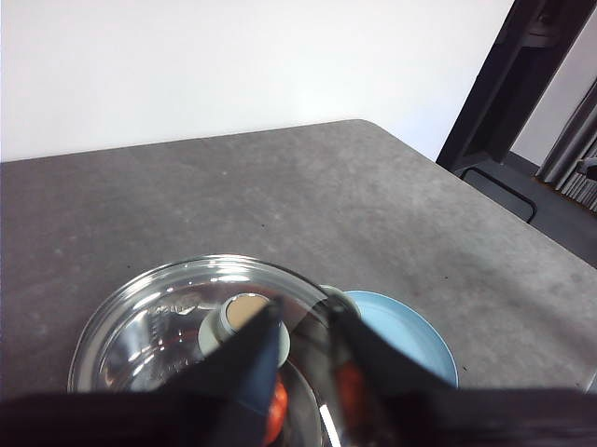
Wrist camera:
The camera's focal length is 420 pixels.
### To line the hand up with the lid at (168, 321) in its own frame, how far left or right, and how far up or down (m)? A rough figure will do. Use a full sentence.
It's 0.13 metres left and 0.16 metres down in the gripper's frame.

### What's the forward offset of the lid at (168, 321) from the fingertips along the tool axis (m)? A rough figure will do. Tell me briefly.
About 0.23 metres.

